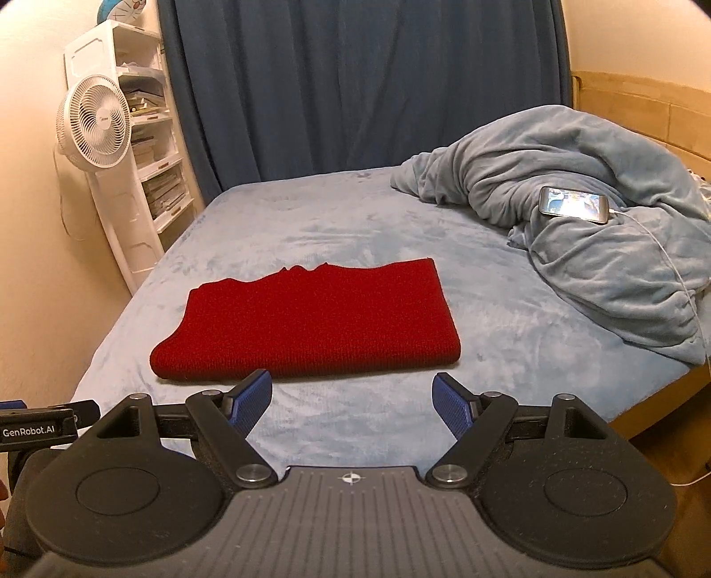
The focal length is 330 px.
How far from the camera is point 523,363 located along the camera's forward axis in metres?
0.456

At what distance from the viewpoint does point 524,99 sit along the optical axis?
139.6 cm

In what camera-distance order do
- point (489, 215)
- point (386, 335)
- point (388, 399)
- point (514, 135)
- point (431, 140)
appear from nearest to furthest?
point (388, 399), point (386, 335), point (514, 135), point (489, 215), point (431, 140)

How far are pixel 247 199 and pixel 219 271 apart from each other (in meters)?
0.673

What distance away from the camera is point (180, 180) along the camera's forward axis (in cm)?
144.8

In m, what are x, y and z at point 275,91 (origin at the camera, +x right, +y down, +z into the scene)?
(-0.372, -0.969, 1.308)

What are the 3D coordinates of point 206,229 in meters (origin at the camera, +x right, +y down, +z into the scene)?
(-0.545, -0.251, 1.113)

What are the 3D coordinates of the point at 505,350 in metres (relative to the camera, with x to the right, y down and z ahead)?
(0.239, 0.083, 0.484)

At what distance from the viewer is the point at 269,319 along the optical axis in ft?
1.821

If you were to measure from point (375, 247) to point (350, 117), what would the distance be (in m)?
0.973

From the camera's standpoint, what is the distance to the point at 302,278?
668mm

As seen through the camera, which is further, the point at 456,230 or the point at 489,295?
the point at 456,230

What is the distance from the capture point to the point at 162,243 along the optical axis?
125.6 centimetres

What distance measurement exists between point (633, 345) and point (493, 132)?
2.108ft

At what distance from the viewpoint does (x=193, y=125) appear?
1.339m

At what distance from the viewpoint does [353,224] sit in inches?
37.96

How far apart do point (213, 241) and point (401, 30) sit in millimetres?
1293

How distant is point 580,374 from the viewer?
0.417 meters

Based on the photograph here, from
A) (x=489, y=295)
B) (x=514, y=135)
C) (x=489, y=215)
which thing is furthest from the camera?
(x=489, y=215)

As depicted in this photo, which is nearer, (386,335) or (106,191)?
(386,335)

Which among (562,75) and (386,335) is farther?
(562,75)

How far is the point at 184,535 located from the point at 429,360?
453mm

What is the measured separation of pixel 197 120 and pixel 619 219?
1721 millimetres
